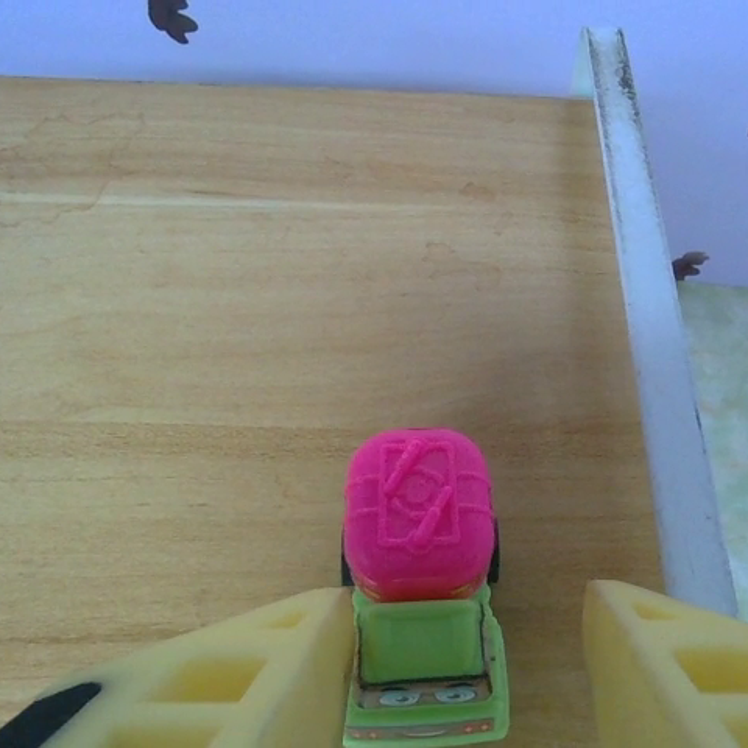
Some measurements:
Counting objects from the left edge of the photo, would the pink-topped green car at (421, 592) be counted before the white frame rail at (649, 312)? Yes
Which horizontal direction in the image must a gripper holding the pink-topped green car at (421, 592) go to deliver it to the white frame rail at (649, 312), left or right? Right
If your eyes travel down the frame, which of the pink-topped green car at (421, 592) or the white frame rail at (649, 312) is the final one they meet? The pink-topped green car
If this photo were printed as a transparency, would the top board at (190, 312) appear on the left or right when viewed face-down? Right
